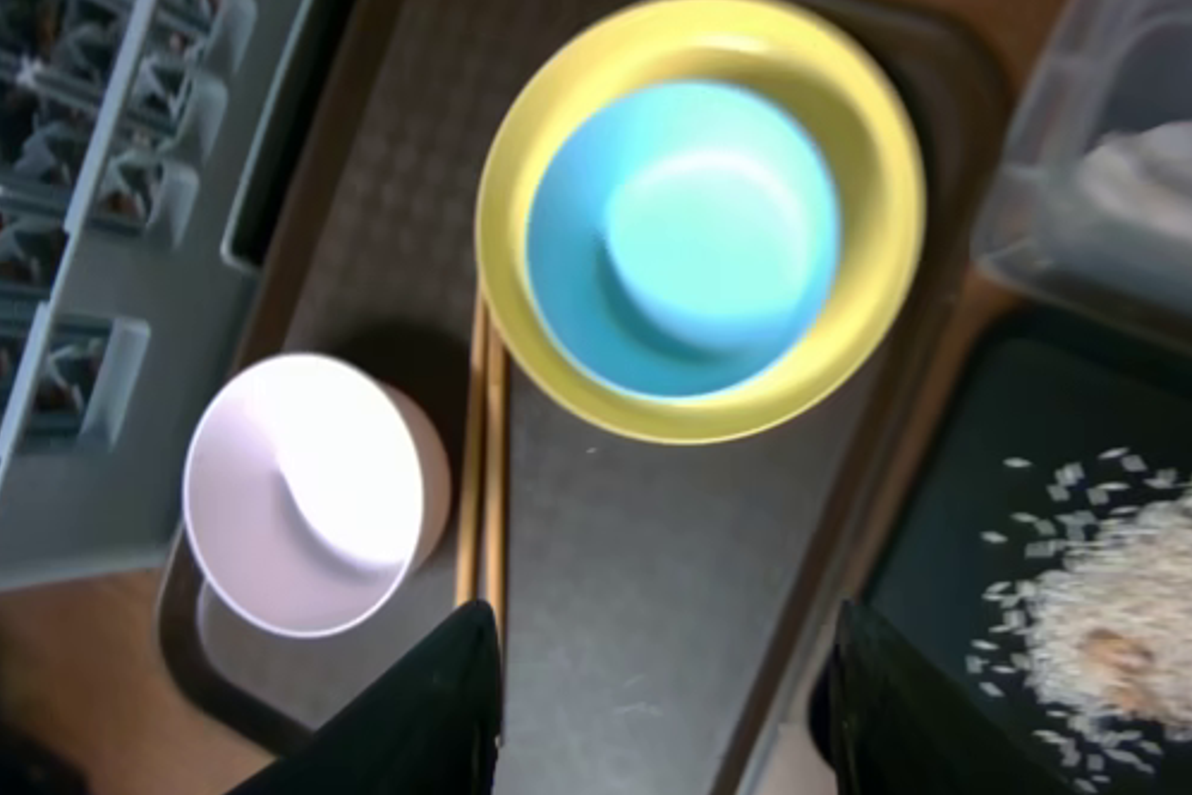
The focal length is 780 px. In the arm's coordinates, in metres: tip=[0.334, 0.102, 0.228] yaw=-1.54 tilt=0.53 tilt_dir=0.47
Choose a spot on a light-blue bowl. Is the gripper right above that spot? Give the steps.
Light-blue bowl: at (680, 250)
Going straight down, the gripper lands at: (794, 492)
Gap right in the picture ≈ -0.048 m
Gap up in the picture ≈ 0.103 m
Picture right, in the arm's axes = (cos(yaw), sin(yaw)) = (cos(-1.54), sin(-1.54)) = (0.031, -1.000)
Picture up, in the arm's axes = (-sin(yaw), cos(yaw)) = (1.000, 0.031)
Move = gap right · picture right + gap up · picture up = -0.048 · (0.031, -1.000) + 0.103 · (1.000, 0.031) = (0.102, 0.051) m
Target = tip + move = (0.334, 0.102) + (0.102, 0.051) = (0.436, 0.153) m
Distance to move = √(0.102² + 0.051²) = 0.114 m
Lined up (within 0.02 m)? 0.114 ≥ 0.02, so no
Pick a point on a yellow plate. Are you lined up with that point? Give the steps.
Yellow plate: at (745, 39)
Going straight down, the gripper lands at: (794, 492)
Gap right in the picture ≈ -0.019 m
Gap up in the picture ≈ 0.189 m
Picture right, in the arm's axes = (cos(yaw), sin(yaw)) = (cos(-1.54), sin(-1.54)) = (0.031, -1.000)
Picture up, in the arm's axes = (-sin(yaw), cos(yaw)) = (1.000, 0.031)
Move = gap right · picture right + gap up · picture up = -0.019 · (0.031, -1.000) + 0.189 · (1.000, 0.031) = (0.188, 0.025) m
Target = tip + move = (0.334, 0.102) + (0.188, 0.025) = (0.522, 0.127) m
Distance to move = √(0.188² + 0.025²) = 0.190 m
Lined up (within 0.02 m)? 0.190 ≥ 0.02, so no
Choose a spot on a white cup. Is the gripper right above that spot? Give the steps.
White cup: at (314, 460)
Going straight down, the gripper lands at: (794, 492)
Gap right in the picture ≈ -0.226 m
Gap up in the picture ≈ 0.009 m
Picture right, in the arm's axes = (cos(yaw), sin(yaw)) = (cos(-1.54), sin(-1.54)) = (0.031, -1.000)
Picture up, in the arm's axes = (-sin(yaw), cos(yaw)) = (1.000, 0.031)
Move = gap right · picture right + gap up · picture up = -0.226 · (0.031, -1.000) + 0.009 · (1.000, 0.031) = (0.002, 0.226) m
Target = tip + move = (0.334, 0.102) + (0.002, 0.226) = (0.336, 0.328) m
Distance to move = √(0.002² + 0.226²) = 0.226 m
Lined up (within 0.02 m)? 0.226 ≥ 0.02, so no
